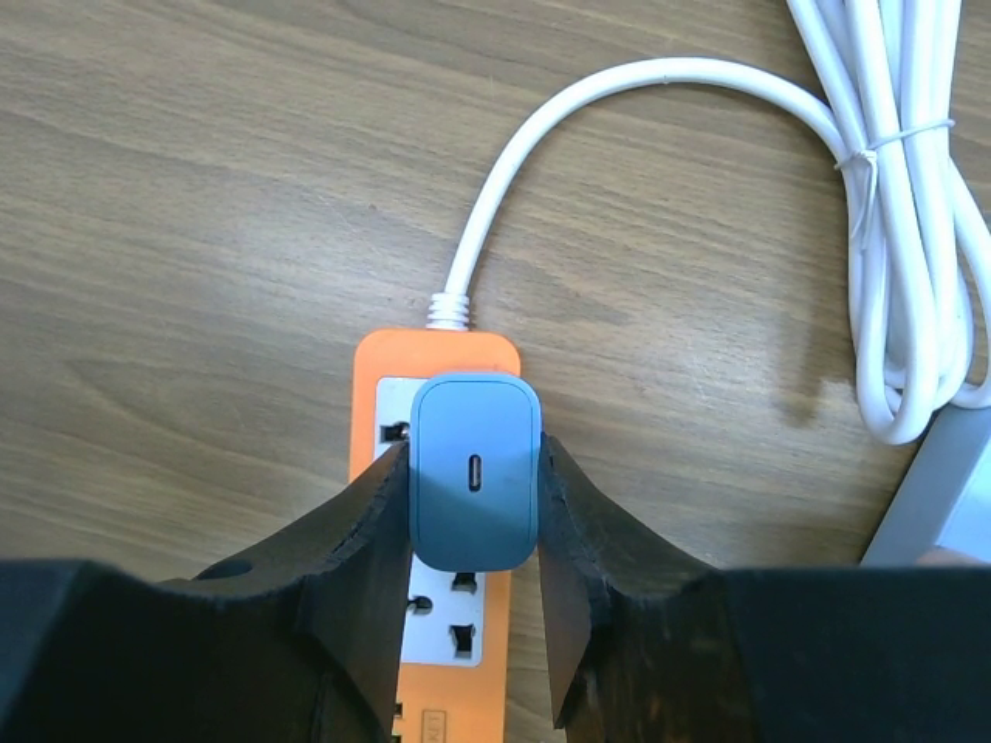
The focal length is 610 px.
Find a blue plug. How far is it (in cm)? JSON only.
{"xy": [476, 426], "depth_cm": 12.9}
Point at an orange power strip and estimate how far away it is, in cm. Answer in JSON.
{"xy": [445, 703], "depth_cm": 18.0}
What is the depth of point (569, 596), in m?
0.086
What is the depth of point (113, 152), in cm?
21.1
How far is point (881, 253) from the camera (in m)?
0.174
